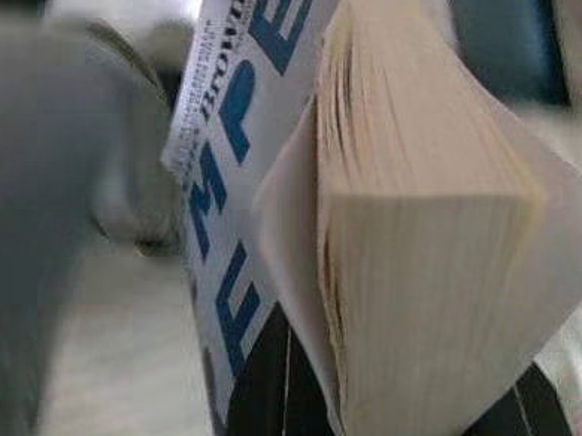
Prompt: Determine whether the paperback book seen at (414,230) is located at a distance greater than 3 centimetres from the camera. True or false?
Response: True

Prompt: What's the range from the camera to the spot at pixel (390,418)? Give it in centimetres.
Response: 6.5 centimetres

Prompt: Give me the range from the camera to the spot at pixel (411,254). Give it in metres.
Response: 0.059 metres

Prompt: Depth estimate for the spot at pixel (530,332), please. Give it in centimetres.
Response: 6.4 centimetres

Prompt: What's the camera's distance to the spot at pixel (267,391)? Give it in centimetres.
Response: 6.9 centimetres

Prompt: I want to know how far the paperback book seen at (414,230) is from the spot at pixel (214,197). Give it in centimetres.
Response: 11.4 centimetres

